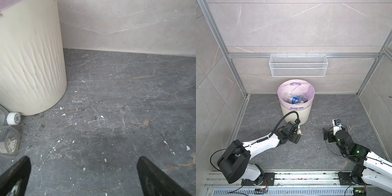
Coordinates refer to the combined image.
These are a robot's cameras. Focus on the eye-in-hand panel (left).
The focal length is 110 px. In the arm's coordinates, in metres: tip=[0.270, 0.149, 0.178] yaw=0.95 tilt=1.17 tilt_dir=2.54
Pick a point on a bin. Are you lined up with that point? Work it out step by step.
Bin: at (2, 59)
Spot straight below the gripper: (86, 181)
Error right in the picture ≈ -0.134 m
Error up in the picture ≈ 0.143 m
Picture right, in the arm's axes = (cos(yaw), sin(yaw)) = (cos(0.95), sin(0.95)) = (0.582, 0.813)
Picture up, in the arm's axes = (-sin(yaw), cos(yaw)) = (-0.813, 0.582)
Move = error right * picture right + error up * picture up = -0.134 * (0.582, 0.813) + 0.143 * (-0.813, 0.582) = (-0.194, -0.026) m
Goal = tip + move = (0.270, 0.149) + (-0.194, -0.026) = (0.076, 0.123) m
Distance to move = sqrt((-0.194)^2 + (-0.026)^2) = 0.196 m
Lined up (within 0.02 m)? 0.196 >= 0.02, so no
